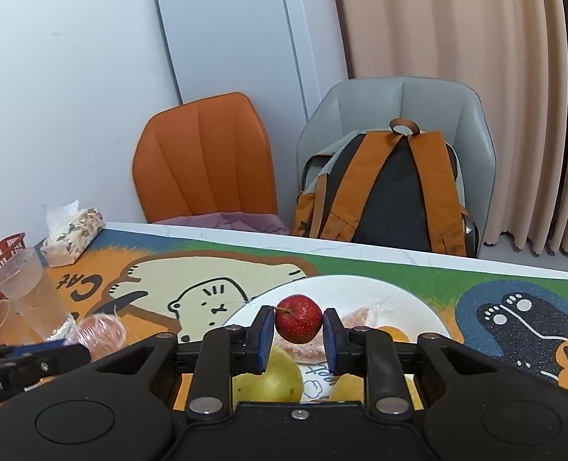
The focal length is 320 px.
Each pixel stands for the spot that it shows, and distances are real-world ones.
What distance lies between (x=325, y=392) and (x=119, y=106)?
102.8cm

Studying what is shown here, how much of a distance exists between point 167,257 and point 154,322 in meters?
0.14

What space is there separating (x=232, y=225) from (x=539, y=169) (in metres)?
1.31

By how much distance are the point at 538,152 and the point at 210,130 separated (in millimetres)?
1324

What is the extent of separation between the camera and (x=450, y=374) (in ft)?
0.21

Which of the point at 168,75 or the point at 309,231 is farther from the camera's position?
the point at 168,75

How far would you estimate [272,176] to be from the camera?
967 mm

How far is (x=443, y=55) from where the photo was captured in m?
1.02

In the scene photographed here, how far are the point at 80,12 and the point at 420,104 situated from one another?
1.03 m

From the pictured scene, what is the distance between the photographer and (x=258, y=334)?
10.7cm

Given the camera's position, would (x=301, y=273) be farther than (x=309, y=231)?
No

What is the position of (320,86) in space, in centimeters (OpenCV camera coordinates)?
(11.0, -44.8, 91.4)

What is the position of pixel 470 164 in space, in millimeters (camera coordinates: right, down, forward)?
(369, -134, 543)

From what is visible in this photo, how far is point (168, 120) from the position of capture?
3.262ft

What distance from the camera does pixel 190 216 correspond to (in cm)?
107.9

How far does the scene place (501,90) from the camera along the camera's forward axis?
38.26 inches

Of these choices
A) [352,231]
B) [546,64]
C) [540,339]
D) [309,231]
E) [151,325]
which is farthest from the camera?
[546,64]

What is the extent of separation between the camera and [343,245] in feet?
1.36

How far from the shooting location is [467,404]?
4.9cm

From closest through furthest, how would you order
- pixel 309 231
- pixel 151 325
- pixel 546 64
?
pixel 151 325
pixel 309 231
pixel 546 64

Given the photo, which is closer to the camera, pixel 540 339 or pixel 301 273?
pixel 540 339

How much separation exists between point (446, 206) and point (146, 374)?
0.57m

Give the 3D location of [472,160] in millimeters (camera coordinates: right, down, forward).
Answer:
(372, -141, 539)
